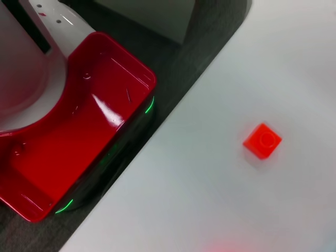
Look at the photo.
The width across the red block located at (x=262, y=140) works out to 1.6cm.
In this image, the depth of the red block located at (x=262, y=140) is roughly 18.8cm.
